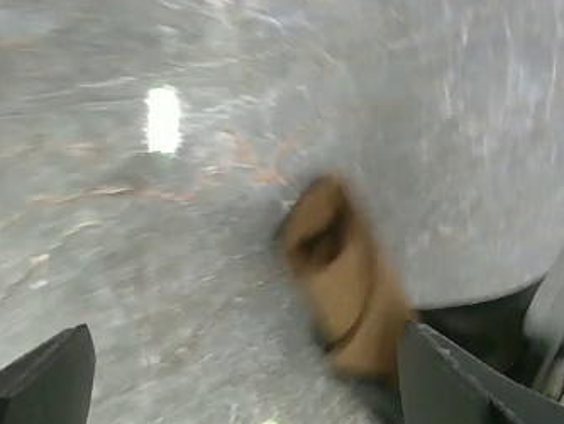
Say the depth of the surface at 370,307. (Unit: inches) 13.0 inches.
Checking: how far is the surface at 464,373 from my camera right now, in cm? 11.0 centimeters.
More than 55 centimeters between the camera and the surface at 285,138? No.
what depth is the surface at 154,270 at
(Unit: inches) 10.7 inches.
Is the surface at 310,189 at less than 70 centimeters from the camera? Yes.
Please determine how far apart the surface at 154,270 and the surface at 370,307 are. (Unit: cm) 11.5 centimeters.
